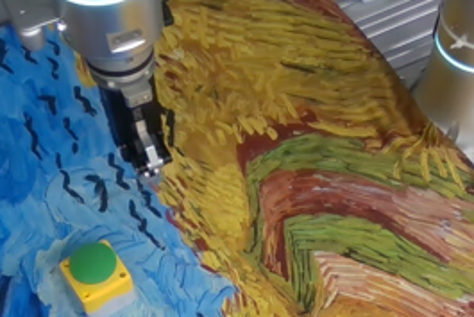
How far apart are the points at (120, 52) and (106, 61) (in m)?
0.018
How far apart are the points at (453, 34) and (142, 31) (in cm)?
48.9
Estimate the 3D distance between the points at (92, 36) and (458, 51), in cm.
54.1
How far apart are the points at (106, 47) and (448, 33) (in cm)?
52.0
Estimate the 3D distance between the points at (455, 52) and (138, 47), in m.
0.500
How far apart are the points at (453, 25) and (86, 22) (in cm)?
53.1
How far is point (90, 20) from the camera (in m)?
0.731
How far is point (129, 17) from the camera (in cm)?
73.3
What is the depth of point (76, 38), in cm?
75.6
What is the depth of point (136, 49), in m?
0.769
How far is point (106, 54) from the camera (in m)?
0.763
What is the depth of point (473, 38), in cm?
106.0
